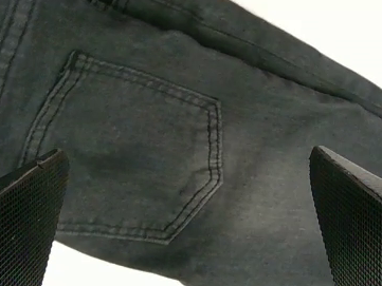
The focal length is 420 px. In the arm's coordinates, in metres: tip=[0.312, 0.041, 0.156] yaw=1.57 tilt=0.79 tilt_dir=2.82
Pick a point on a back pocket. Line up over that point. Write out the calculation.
Back pocket: pixel (131, 151)
Spot straight below the gripper: (127, 109)
Error right in the picture ≈ 0.002 m
Error up in the picture ≈ -0.029 m
Picture right, in the arm's axes = (cos(yaw), sin(yaw)) = (cos(1.57), sin(1.57)) = (0.001, 1.000)
Picture up, in the arm's axes = (-sin(yaw), cos(yaw)) = (-1.000, 0.001)
Move = error right * picture right + error up * picture up = 0.002 * (0.001, 1.000) + (-0.029) * (-1.000, 0.001) = (0.029, 0.002) m
Target = tip + move = (0.312, 0.041) + (0.029, 0.002) = (0.341, 0.043) m
Distance to move = sqrt(0.029^2 + 0.002^2) = 0.029 m
Lined up to begin with (within 0.02 m)? 0.029 >= 0.02, so no
